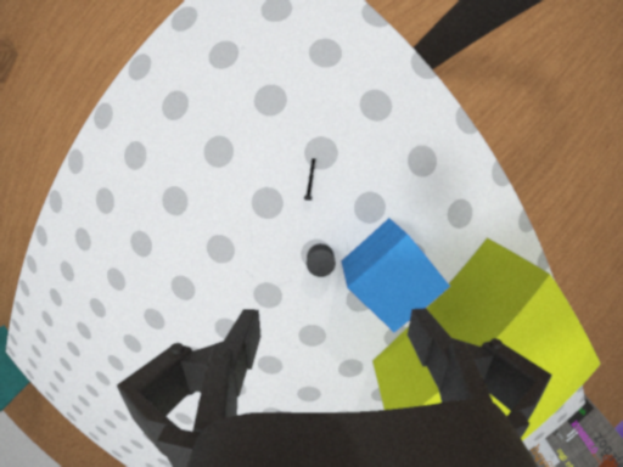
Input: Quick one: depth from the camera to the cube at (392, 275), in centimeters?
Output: 17.1 centimeters.
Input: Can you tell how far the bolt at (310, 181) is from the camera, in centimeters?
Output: 20.2 centimeters.
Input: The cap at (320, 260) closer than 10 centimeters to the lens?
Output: No.
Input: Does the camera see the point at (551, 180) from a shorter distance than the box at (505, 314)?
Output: No.
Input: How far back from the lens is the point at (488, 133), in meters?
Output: 0.808 meters.
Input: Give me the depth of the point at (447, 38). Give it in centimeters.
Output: 48.1 centimeters.
